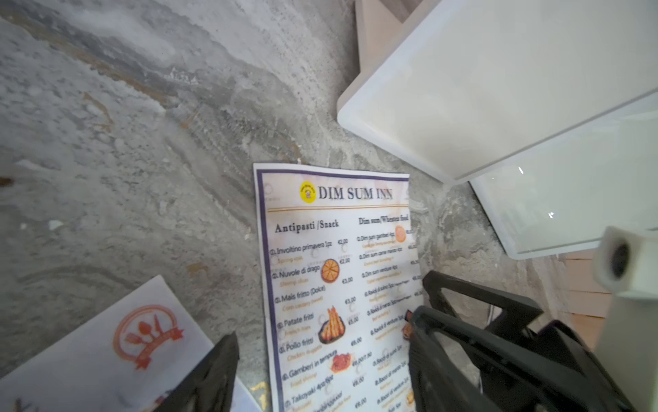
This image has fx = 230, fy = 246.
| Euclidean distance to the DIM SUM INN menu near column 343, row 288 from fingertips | 63 mm |
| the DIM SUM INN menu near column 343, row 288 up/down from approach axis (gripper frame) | down by 26 mm |
